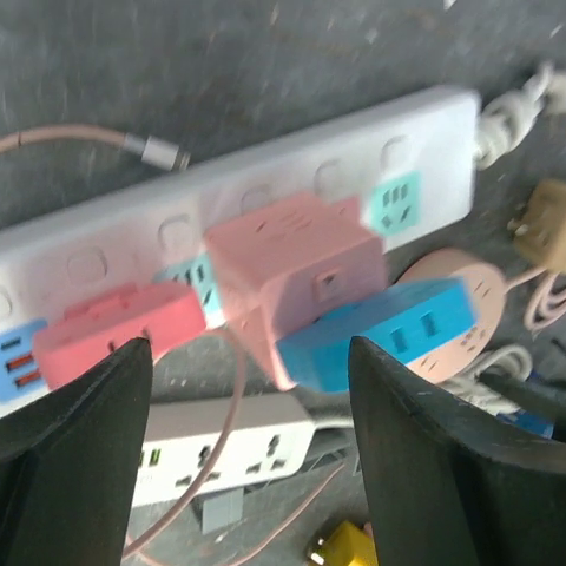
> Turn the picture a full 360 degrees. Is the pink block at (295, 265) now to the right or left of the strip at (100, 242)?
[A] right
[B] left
A
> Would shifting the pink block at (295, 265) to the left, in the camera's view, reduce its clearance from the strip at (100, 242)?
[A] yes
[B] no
A
